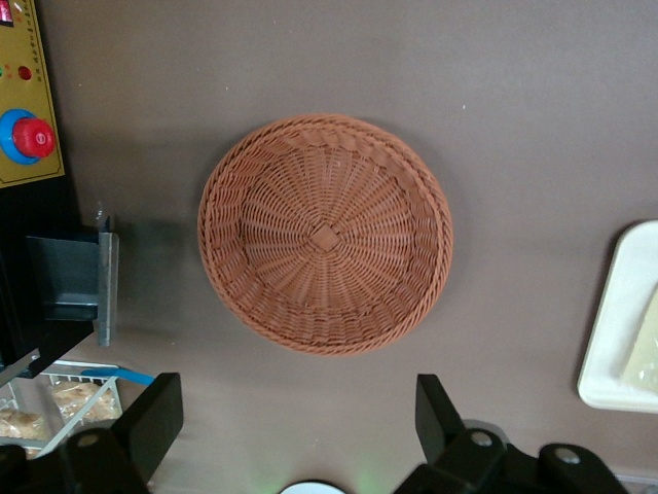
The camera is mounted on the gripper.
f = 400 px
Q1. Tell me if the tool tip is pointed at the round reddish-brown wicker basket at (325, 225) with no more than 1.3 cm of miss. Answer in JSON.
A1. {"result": false}

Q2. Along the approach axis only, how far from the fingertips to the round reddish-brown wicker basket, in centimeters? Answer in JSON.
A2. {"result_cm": 33.4}

